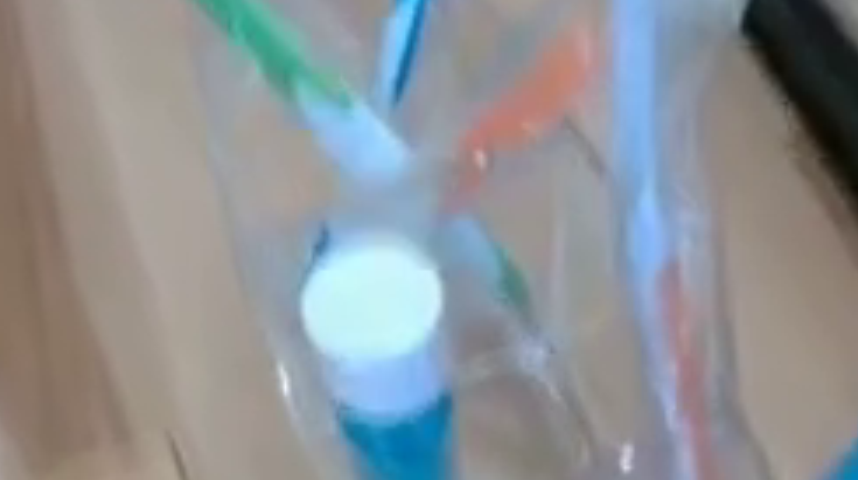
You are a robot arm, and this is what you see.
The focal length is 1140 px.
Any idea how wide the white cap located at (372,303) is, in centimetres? Close to 2.1 cm.
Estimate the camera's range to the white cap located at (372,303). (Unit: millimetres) Close to 178 mm.
